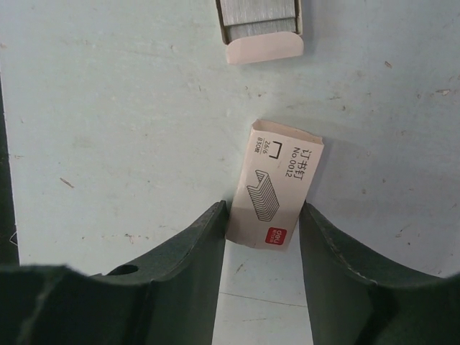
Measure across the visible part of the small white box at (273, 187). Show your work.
Physical size: about 2.9 cm
Opposite edges: (240, 178), (305, 196)
Size in pixels = sqrt((305 - 240)^2 + (196 - 178)^2) = 67 px
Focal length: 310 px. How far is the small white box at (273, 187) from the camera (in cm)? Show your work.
Distance = focal length * physical size / size in pixels = 310 * 2.9 / 67 = 13.4 cm
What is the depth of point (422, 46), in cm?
13.0
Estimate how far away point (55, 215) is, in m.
0.152
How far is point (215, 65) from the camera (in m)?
0.130
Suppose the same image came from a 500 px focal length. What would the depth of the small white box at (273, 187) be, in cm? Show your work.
Distance = focal length * physical size / size in pixels = 500 * 2.9 / 67 = 21.6 cm
